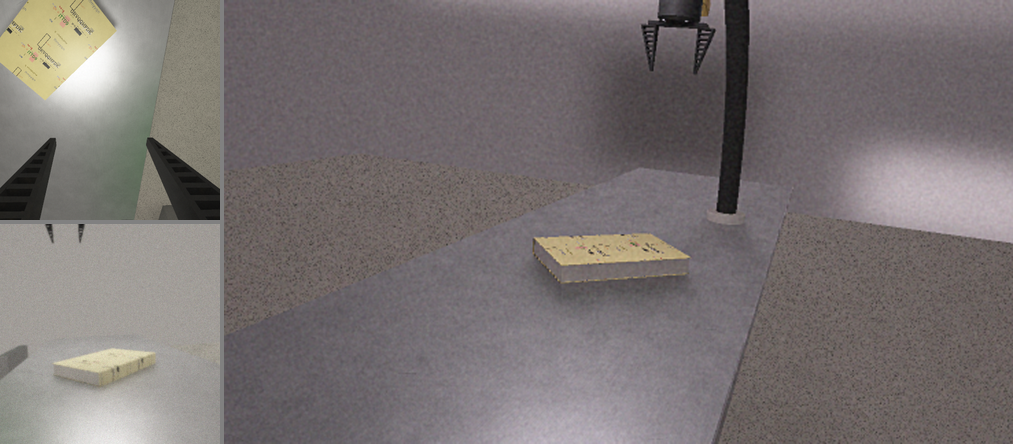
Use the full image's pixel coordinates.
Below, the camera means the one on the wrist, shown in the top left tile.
Q1. 500 mm forward along the gripper axis — would that still leave it short of the book?
A1. Nope

Q2. To get the tool pointing straight at the book, which way do I go and by how much? No need to be exact.
A2. Left: 78 mm, up: 56 mm

